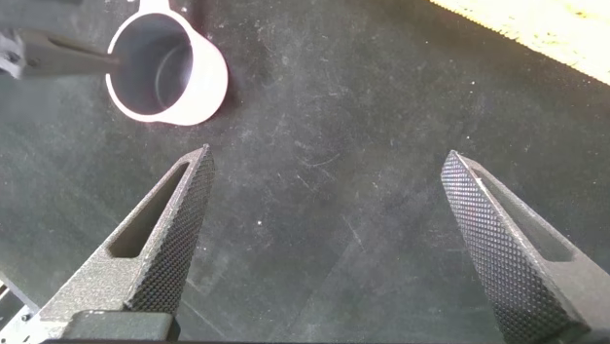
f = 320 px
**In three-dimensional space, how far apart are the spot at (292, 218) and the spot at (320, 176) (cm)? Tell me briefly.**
As the crow flies, the spot at (292, 218) to the spot at (320, 176) is 4.4 centimetres.

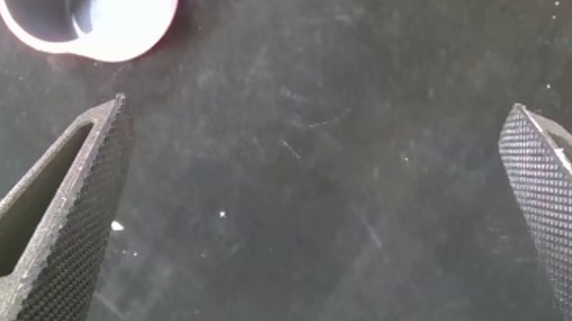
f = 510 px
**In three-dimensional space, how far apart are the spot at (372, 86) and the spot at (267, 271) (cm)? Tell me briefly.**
As the crow flies, the spot at (372, 86) to the spot at (267, 271) is 11.7 centimetres.

